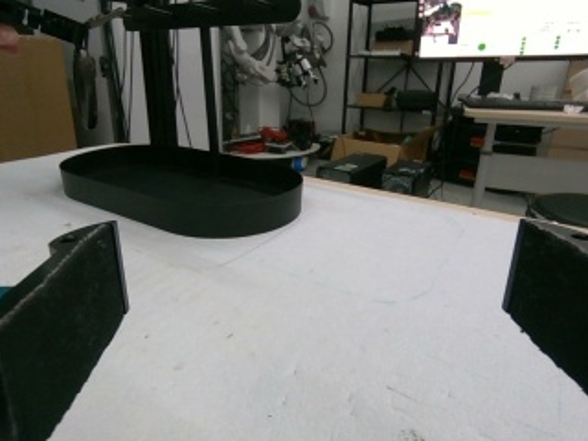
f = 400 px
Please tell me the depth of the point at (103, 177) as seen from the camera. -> 485mm
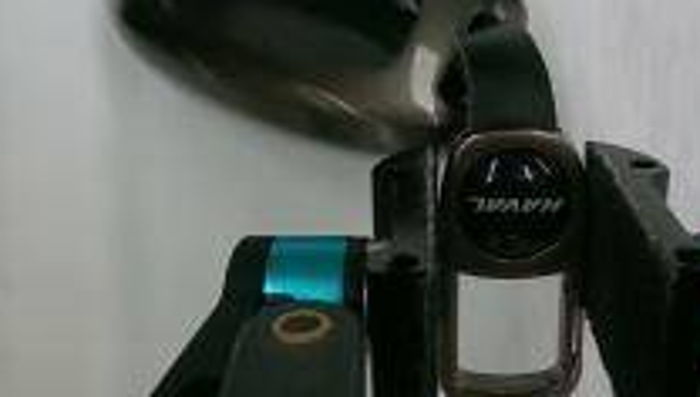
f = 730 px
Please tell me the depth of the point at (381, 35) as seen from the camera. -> 139mm
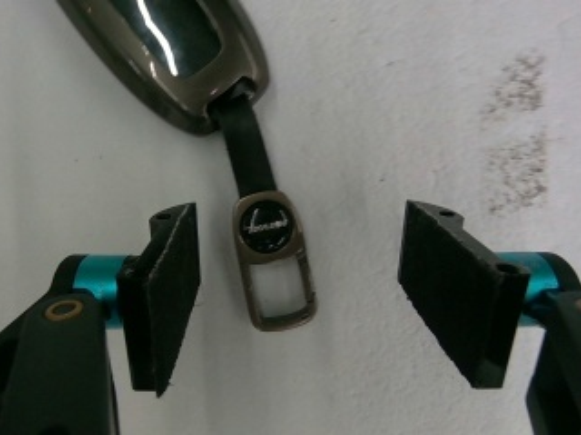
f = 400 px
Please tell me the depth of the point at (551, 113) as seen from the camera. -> 137mm
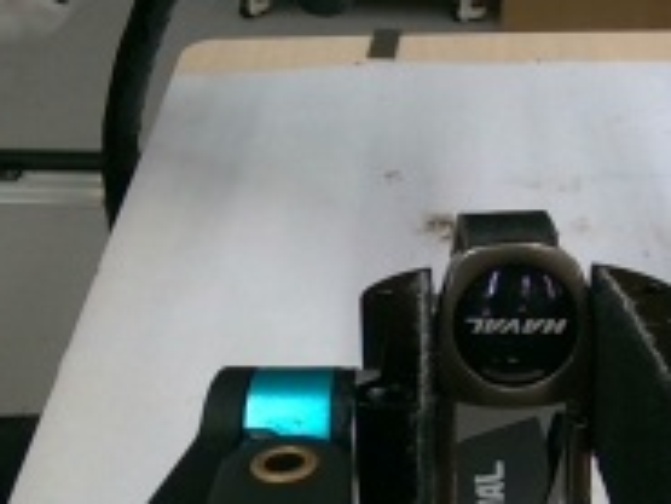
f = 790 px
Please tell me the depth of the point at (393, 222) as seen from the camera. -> 416mm
